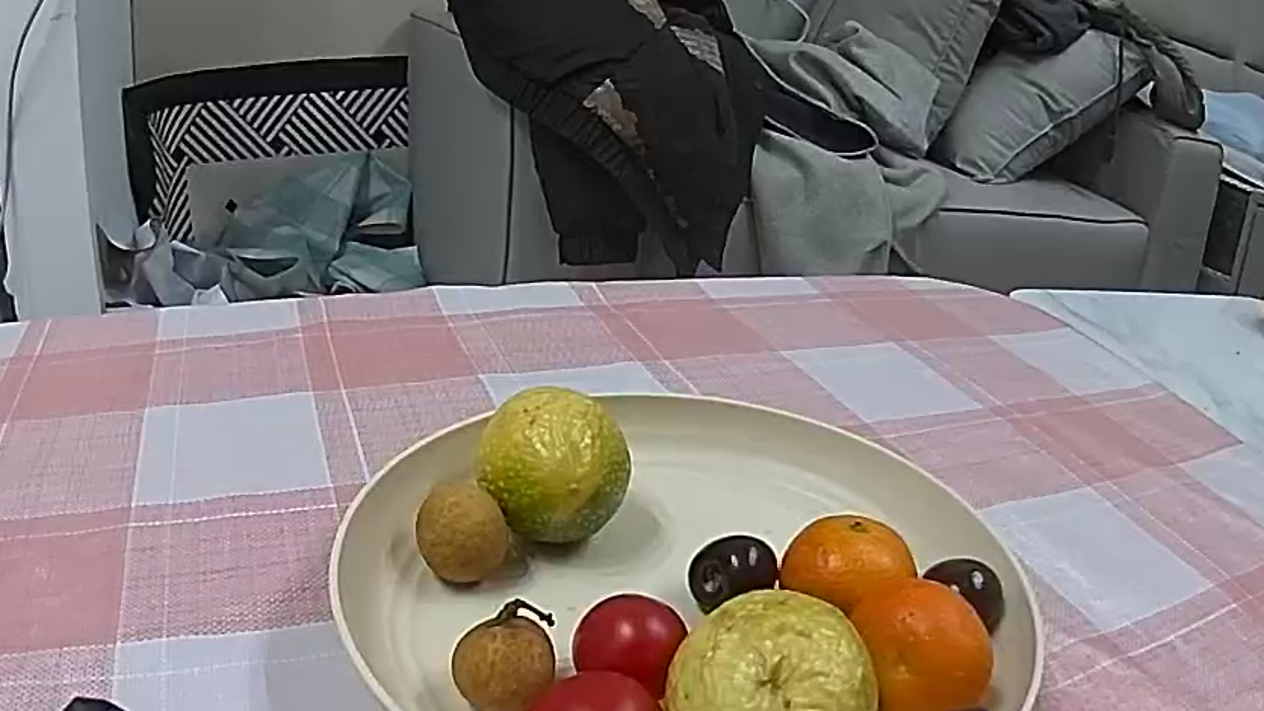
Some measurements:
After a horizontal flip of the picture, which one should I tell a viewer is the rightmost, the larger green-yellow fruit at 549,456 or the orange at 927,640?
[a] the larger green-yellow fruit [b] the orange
a
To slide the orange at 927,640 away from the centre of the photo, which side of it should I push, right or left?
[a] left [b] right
a
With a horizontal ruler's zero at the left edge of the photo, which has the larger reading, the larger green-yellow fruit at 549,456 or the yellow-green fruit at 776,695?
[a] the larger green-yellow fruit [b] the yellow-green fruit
b
